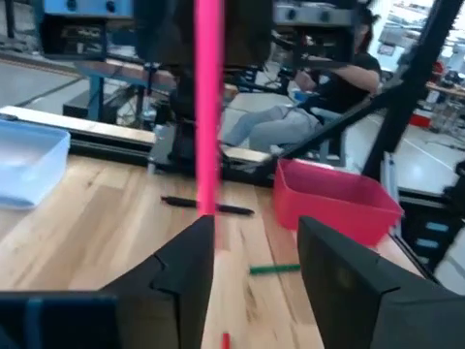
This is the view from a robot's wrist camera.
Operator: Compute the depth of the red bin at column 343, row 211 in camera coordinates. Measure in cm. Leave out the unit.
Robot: 46.8
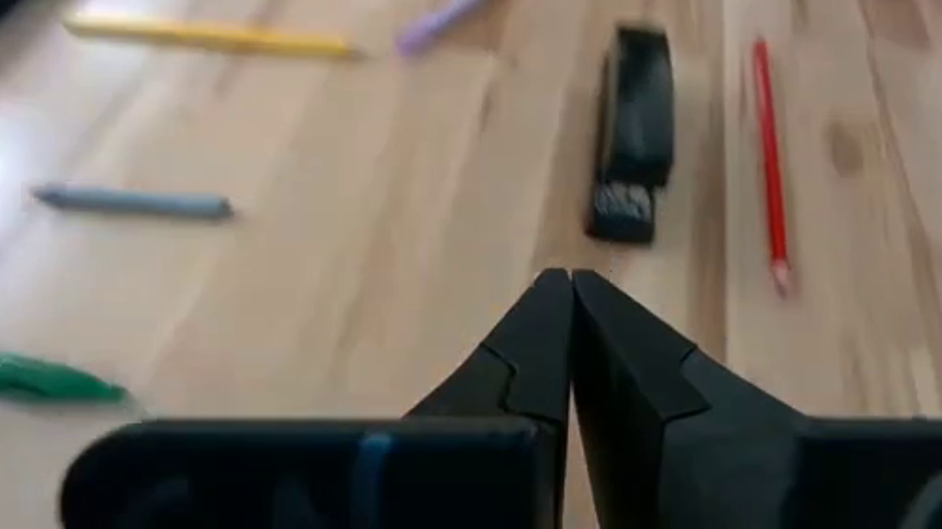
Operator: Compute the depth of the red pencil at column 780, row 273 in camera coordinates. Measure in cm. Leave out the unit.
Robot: 28.1
